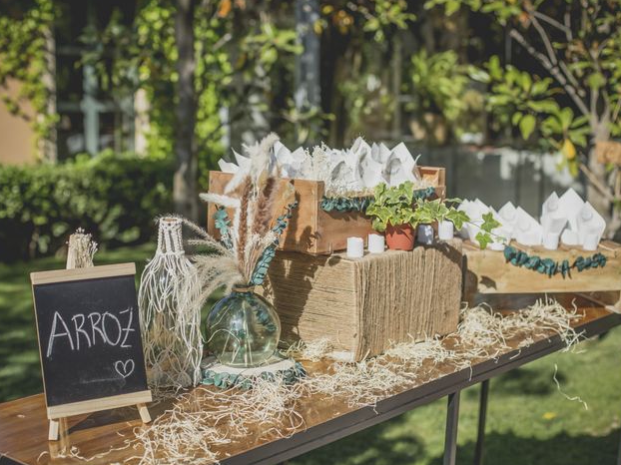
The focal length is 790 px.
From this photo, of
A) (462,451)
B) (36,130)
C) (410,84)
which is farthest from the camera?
(410,84)

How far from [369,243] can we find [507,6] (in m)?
2.60

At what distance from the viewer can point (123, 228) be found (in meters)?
7.94

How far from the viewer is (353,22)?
6512 mm

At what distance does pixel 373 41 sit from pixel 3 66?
3715 millimetres

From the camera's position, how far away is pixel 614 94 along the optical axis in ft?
14.8

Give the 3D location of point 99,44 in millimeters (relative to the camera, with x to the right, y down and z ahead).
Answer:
(-2313, -2061, 8630)

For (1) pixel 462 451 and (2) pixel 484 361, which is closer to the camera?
(2) pixel 484 361

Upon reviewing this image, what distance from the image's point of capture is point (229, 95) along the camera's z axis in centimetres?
633

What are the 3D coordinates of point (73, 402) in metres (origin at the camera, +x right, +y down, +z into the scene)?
(-0.50, 0.36, 1.67)

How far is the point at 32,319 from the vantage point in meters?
5.56

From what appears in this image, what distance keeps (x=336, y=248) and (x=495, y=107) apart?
342 cm

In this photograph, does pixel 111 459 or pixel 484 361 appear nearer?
pixel 111 459

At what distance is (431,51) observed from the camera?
9373 millimetres

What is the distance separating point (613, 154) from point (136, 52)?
4042 millimetres

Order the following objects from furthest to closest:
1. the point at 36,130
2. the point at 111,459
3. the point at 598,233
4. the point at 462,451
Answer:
the point at 36,130 > the point at 462,451 > the point at 598,233 > the point at 111,459

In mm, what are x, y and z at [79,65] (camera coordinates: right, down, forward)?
(-1752, -1268, 5972)

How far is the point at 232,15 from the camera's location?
21.9 feet

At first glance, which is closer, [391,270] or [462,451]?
[391,270]

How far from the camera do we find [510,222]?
2820 mm

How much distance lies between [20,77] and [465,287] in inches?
255

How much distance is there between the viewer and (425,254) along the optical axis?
2.33 metres

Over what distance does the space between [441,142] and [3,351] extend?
18.8ft
